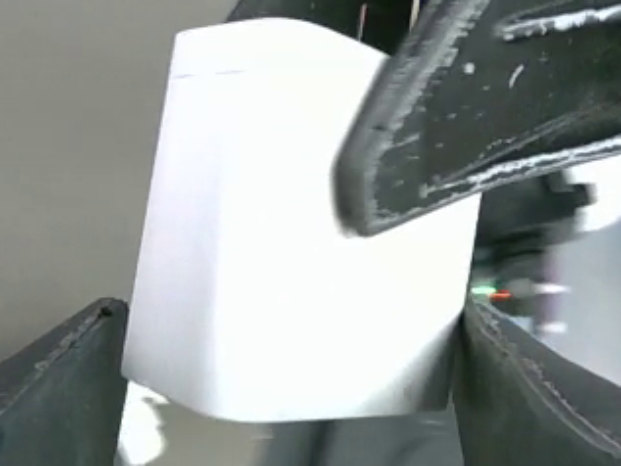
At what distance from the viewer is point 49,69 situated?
1.666 ft

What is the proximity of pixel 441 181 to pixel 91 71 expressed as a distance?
450mm

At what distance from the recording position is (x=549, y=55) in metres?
0.126

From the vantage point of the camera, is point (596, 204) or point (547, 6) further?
point (596, 204)

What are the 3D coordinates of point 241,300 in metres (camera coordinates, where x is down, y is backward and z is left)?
(0.009, -0.108, 0.010)

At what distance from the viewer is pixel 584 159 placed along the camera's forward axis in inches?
5.25

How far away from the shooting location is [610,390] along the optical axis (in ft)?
0.319

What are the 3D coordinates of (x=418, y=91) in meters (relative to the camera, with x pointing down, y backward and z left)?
(-0.020, -0.109, -0.015)

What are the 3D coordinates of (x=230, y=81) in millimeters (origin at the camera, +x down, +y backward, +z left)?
(-22, -109, 12)

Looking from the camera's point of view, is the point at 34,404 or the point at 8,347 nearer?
the point at 34,404

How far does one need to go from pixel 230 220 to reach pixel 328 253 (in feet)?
0.049

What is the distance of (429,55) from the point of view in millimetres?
109

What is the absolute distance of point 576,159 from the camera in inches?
5.22

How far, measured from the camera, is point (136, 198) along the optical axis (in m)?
0.500

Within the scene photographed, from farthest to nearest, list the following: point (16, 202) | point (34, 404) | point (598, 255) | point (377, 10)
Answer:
point (598, 255) > point (16, 202) > point (377, 10) > point (34, 404)

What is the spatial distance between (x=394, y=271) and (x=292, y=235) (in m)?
0.019

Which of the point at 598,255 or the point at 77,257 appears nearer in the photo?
the point at 77,257

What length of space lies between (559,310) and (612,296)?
0.062 metres

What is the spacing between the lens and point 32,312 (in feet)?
1.465

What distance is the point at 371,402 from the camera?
0.118 m

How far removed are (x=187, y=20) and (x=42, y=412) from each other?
0.510m

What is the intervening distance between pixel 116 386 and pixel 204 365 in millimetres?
38

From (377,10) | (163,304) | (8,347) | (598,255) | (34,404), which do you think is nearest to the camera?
(34,404)
